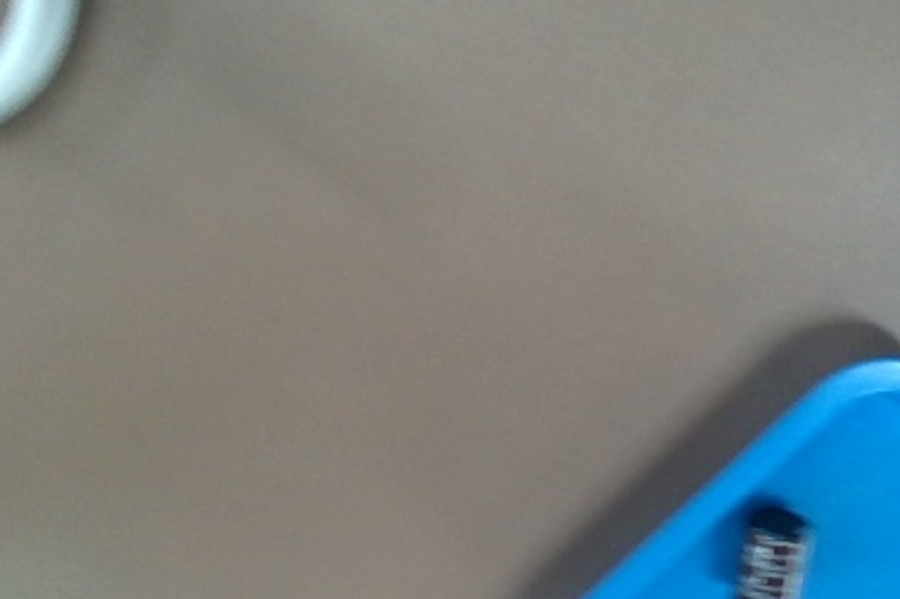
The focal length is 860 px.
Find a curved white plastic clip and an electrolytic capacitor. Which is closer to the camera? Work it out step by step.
Curved white plastic clip: pixel (27, 49), depth ≈ 31.6 cm
Electrolytic capacitor: pixel (775, 558), depth ≈ 37.0 cm
Depths: 31.6 < 37.0
Answer: curved white plastic clip
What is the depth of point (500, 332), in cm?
36.9
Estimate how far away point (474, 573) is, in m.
0.422
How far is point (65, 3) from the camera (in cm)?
31.9
